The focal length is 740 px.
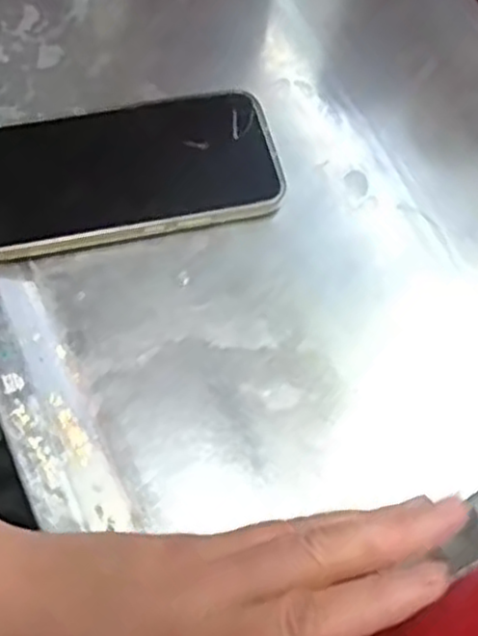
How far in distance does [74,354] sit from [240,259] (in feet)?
0.311

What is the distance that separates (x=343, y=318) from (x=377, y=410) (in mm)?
49

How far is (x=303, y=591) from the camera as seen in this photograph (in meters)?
0.226

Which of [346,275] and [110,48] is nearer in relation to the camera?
[346,275]

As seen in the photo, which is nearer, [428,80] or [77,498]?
[77,498]

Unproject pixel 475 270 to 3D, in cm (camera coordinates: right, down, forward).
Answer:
(12.4, -2.5, 39.0)

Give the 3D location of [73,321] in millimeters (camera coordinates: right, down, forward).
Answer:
(-80, 2, 361)

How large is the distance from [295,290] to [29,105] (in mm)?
176

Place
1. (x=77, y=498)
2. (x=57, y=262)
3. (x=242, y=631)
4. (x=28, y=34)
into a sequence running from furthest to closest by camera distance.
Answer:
(x=28, y=34)
(x=57, y=262)
(x=77, y=498)
(x=242, y=631)

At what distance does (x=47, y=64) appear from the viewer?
0.414m

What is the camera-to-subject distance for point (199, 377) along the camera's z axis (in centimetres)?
35.5

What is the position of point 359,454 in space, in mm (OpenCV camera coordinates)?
(57, 64, 349)

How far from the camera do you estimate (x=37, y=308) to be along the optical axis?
0.361 metres

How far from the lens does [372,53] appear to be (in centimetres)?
44.3

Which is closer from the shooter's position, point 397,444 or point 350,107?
point 397,444

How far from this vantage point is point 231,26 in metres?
0.434

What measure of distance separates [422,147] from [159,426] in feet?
0.700

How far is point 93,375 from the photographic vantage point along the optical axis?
35.2 cm

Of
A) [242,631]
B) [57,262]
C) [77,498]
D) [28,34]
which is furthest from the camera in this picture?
[28,34]

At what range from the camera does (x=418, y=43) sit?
446 mm

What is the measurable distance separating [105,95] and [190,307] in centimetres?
13.3

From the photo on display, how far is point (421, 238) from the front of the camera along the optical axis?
394 mm

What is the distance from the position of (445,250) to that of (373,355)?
73mm
